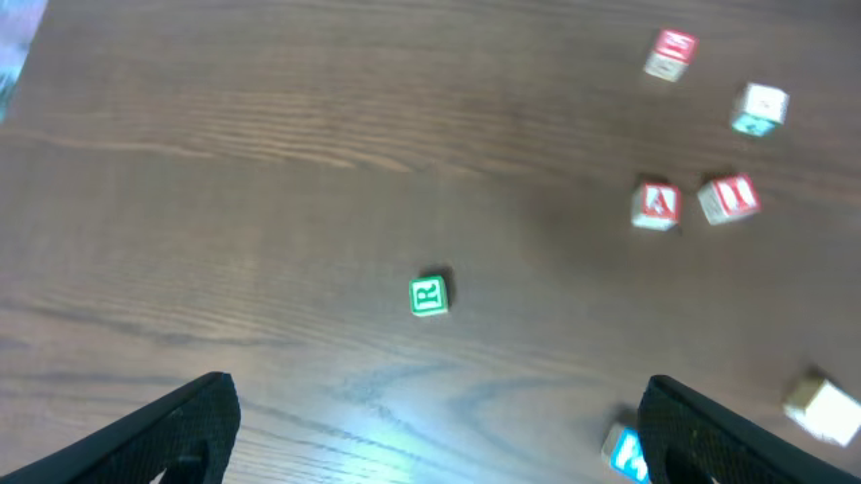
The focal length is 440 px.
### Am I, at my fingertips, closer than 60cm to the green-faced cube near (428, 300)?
Yes

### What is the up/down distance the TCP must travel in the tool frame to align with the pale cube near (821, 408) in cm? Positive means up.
-18.3

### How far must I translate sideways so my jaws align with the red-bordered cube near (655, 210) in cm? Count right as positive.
19.0

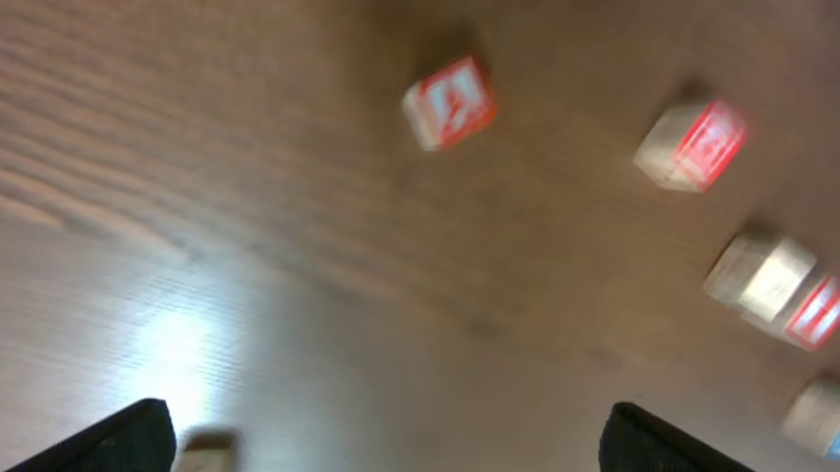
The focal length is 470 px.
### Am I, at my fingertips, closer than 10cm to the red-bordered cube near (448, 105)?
No

